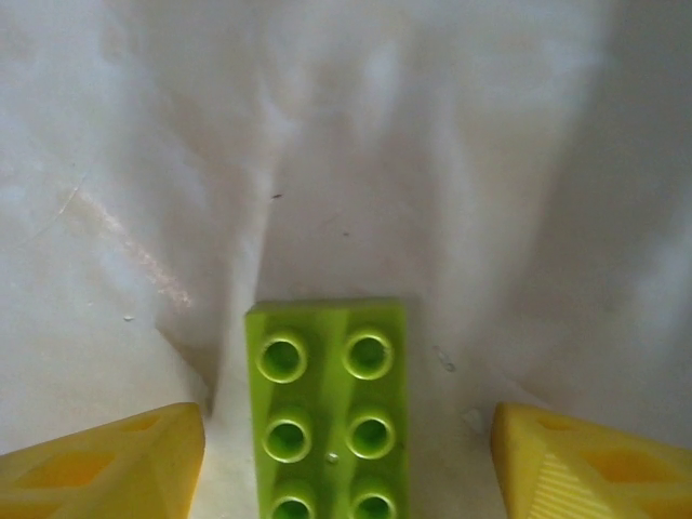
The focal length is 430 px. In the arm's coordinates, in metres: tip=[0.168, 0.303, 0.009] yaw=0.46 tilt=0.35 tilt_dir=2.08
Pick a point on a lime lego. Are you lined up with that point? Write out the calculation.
Lime lego: pixel (330, 411)
Going straight down, the gripper lands at: (349, 424)
Error right in the picture ≈ -0.004 m
Error up in the picture ≈ 0.008 m
Picture right, in the arm's axes = (cos(yaw), sin(yaw)) = (cos(0.46), sin(0.46)) = (0.896, 0.444)
Picture up, in the arm's axes = (-sin(yaw), cos(yaw)) = (-0.444, 0.896)
Move = error right × picture right + error up × picture up = -0.004 × (0.896, 0.444) + 0.008 × (-0.444, 0.896) = (-0.007, 0.005) m
Target = tip + move = (0.168, 0.303) + (-0.007, 0.005) = (0.161, 0.308) m
Distance to move = √((-0.007)² + 0.005²) = 0.009 m
Lined up (within 0.02 m)? 0.009 < 0.02, so yes
